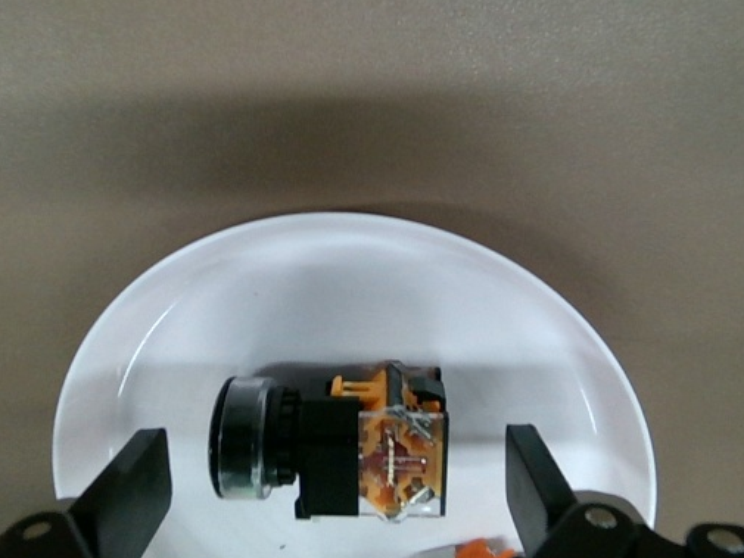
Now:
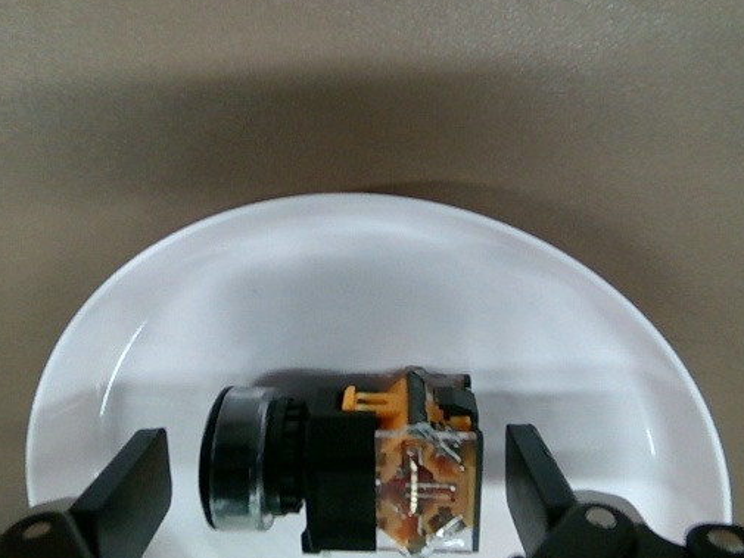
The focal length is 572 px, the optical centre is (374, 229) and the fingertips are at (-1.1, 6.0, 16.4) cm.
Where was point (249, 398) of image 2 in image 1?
[251, 386]
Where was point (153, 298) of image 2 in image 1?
[167, 300]
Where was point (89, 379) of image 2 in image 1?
[108, 370]
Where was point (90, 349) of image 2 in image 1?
[111, 344]
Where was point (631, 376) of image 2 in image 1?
[575, 366]
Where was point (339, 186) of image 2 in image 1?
[330, 205]
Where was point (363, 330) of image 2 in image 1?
[349, 328]
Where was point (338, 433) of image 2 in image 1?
[327, 415]
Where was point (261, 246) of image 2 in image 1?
[262, 256]
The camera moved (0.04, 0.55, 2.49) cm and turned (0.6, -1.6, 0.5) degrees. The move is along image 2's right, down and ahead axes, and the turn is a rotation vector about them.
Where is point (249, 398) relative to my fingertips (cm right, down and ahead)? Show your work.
In image 1: (251, 386)
Lens distortion: small
With the camera's turn undone = (251, 386) rotated by (-0.6, 1.6, -0.5) degrees = (269, 393)
Shift in x = 269 − 249 = 20 px
Pixels from centre = 269 − 374 = -105 px
Depth = (focal length × move right − pixels from centre × move ahead) / shift = (572 × 0.04 − (-105) × 2.49) / 20 = (22.88 − (-261.45)) / 20 = 284.33 / 20 = 14.2 cm
Right of the camera = (x − centre x) × depth / focal length = (249 − 374) × 14.2 / 572 = -3.1 cm
Down from the camera = (y − centre y) × depth / focal length = (398 − 229) × 14.2 / 572 = 4.2 cm
Offset = (right, down, depth) − fingertips = (-3.1, 4.2, 14.2) − (-1.1, 6.0, 16.4) = (-2.0, -1.8, -2.2) cm
Between the fingers? no
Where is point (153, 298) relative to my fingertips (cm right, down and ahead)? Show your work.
In image 1: (167, 300)
Lens distortion: small
With the camera's turn undone = (167, 300) rotated by (-0.6, 1.6, -0.5) degrees = (185, 307)
Shift in x = 185 − 153 = 32 px
Pixels from centre = 185 − 374 = -189 px
Depth = (focal length × move right − pixels from centre × move ahead) / shift = (572 × 0.04 − (-189) × 2.49) / 32 = (22.88 − (-470.61)) / 32 = 493.49 / 32 = 15.4 cm
Right of the camera = (x − centre x) × depth / focal length = (153 − 374) × 15.4 / 572 = -6.0 cm
Down from the camera = (y − centre y) × depth / focal length = (298 − 229) × 15.4 / 572 = 1.9 cm
Offset = (right, down, depth) − fingertips = (-6.0, 1.9, 15.4) − (-1.1, 6.0, 16.4) = (-4.9, -4.1, -1.0) cm
Between the fingers? no
